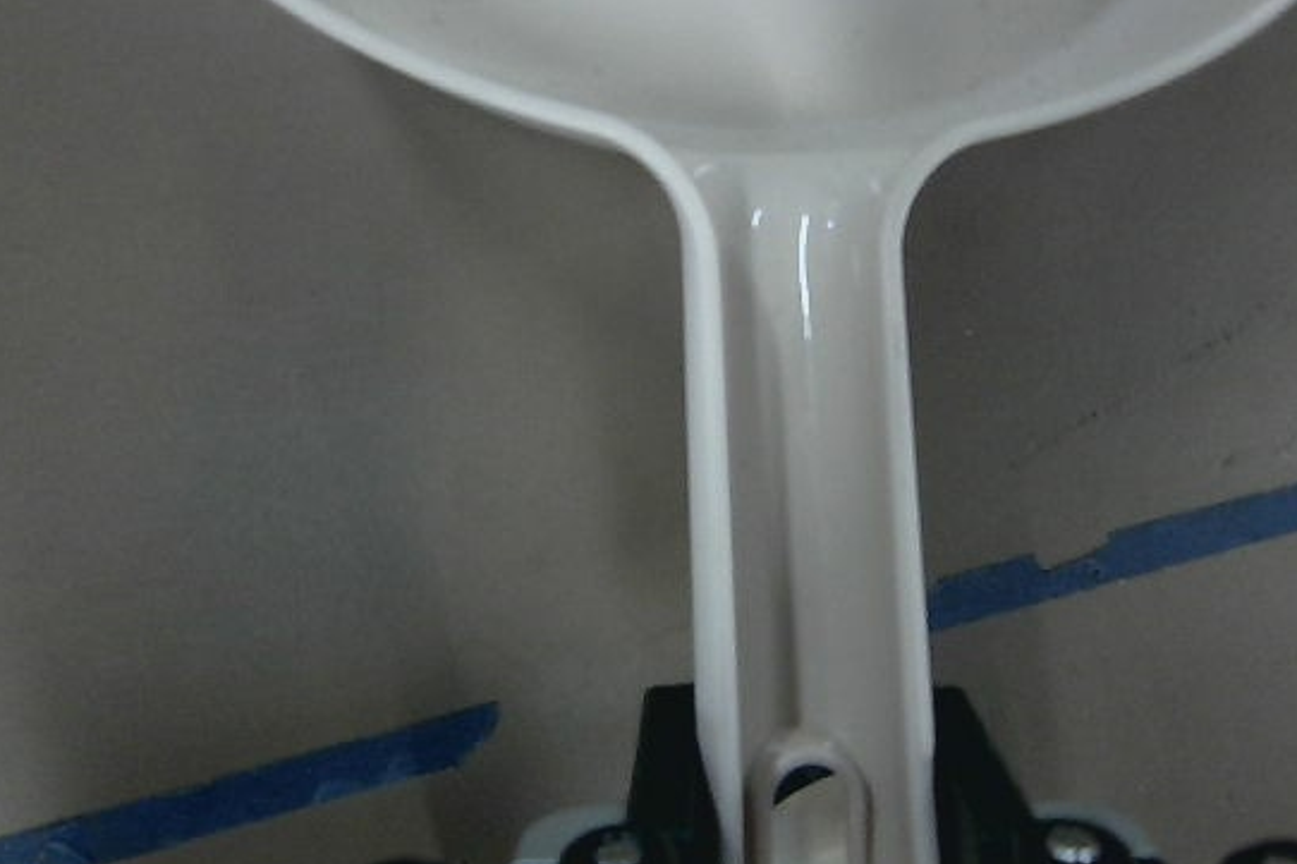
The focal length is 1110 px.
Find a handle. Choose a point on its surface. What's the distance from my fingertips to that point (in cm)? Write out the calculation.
Where the fingertips would meet: at (805, 761), depth ~ 16.0 cm
Handle: at (805, 525), depth ~ 15.2 cm
Forward = object depth - fingertip depth = 15.2 - 16.0 = -0.8 cm
Right of the fingertips ~ -0.1 cm
Down from the fingertips ~ -3.5 cm
Straight-line distance = sqrt(forward**2 + right**2 + down**2) = sqrt((-0.8)**2 + (-0.1)**2 + (-3.5)**2) = 3.6 cm
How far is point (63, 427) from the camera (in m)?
0.202
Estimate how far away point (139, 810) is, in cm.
20.4
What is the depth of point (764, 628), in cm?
15.0
